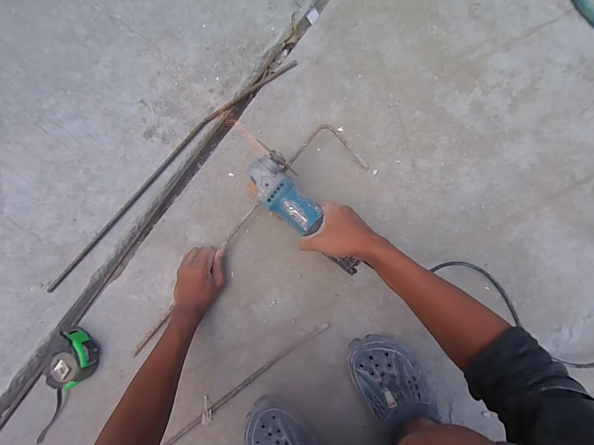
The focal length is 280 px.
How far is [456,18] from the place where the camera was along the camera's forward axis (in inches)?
22.78

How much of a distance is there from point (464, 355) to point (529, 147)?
440mm

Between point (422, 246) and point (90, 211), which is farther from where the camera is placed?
point (90, 211)

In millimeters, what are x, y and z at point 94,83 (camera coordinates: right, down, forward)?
(-444, -305, 605)

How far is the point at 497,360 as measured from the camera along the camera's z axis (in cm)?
28.9

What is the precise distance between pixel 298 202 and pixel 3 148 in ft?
2.18

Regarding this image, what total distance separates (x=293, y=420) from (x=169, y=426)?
23.5cm

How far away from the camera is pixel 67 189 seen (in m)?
0.59

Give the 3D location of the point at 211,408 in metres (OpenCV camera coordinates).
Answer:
(-0.156, 0.342, 0.508)

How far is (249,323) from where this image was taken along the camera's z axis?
52.9 centimetres

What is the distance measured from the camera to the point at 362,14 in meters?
0.60

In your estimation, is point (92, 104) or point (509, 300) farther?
point (92, 104)

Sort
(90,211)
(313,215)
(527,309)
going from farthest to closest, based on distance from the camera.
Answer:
1. (90,211)
2. (527,309)
3. (313,215)

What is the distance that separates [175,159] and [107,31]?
34.1 centimetres

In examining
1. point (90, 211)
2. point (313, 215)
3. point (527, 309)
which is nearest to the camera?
point (313, 215)

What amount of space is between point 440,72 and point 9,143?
921 millimetres

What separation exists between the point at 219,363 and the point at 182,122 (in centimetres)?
49.4

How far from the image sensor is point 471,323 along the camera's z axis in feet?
1.02

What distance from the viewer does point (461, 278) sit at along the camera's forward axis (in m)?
0.50

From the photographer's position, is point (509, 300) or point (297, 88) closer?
point (509, 300)

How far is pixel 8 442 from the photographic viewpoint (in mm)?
522

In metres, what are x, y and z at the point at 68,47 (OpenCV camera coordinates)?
(-0.508, -0.390, 0.615)

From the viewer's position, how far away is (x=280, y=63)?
2.035ft
